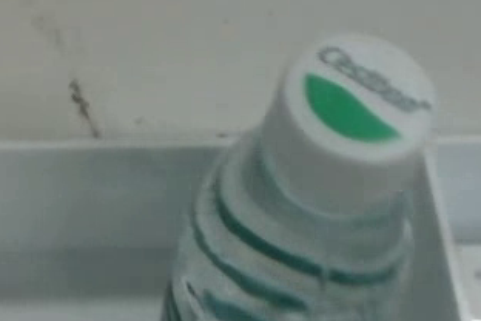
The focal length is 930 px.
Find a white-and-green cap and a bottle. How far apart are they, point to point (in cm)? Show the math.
White-and-green cap: pixel (347, 125), depth ≈ 20.0 cm
Bottle: pixel (292, 261), depth ≈ 22.8 cm
Difference across the image ≈ 3.2 cm
Depth difference = 22.8 - 20.0 = 2.8 cm
Total distance = √(difference across the image² + depth difference²) = √(3.2² + 2.8²) = 4.3 cm
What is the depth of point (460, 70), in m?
0.436
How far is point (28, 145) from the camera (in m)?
0.311
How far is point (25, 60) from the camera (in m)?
0.411
